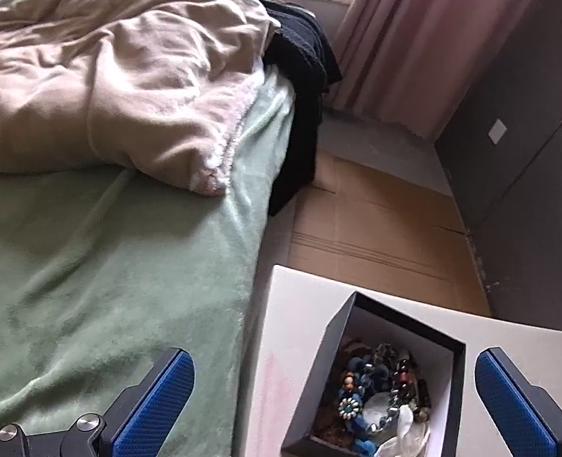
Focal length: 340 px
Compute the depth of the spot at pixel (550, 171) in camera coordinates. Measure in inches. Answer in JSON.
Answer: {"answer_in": 31.5}
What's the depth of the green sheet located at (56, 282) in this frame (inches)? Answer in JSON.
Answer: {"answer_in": 9.1}
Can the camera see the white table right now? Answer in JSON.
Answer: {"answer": true}
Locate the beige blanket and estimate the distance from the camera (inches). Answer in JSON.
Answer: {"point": [84, 80], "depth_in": 12.0}
